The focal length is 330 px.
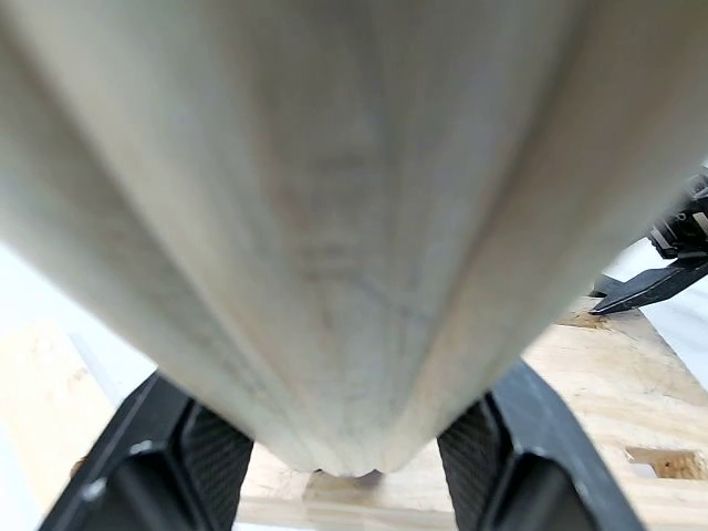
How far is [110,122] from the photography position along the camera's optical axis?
0.033 meters

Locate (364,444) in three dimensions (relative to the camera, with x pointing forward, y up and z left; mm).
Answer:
(73, -35, -2)

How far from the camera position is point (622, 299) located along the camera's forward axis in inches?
8.88

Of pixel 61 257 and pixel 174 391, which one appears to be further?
pixel 174 391

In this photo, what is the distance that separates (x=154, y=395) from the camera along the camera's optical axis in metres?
0.062

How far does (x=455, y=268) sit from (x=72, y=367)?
19.4 cm

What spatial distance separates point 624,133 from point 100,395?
0.197 meters

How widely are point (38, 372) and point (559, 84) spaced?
219 mm

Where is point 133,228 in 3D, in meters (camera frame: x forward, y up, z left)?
(0.040, 0.006, 0.026)

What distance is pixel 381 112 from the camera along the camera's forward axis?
3.3cm

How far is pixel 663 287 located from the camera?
0.213m

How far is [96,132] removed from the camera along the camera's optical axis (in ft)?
0.111

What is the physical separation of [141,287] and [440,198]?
4.0 centimetres

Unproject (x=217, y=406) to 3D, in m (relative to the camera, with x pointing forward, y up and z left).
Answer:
(0.064, -0.024, 0.026)

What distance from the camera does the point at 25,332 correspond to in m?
0.172

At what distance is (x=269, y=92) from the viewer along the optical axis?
0.032 metres

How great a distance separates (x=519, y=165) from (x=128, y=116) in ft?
0.133

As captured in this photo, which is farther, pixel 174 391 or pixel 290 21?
pixel 174 391

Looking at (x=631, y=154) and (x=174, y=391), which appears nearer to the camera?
(x=631, y=154)

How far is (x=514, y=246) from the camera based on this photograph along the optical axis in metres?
0.042

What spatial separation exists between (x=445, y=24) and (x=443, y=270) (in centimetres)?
2.6
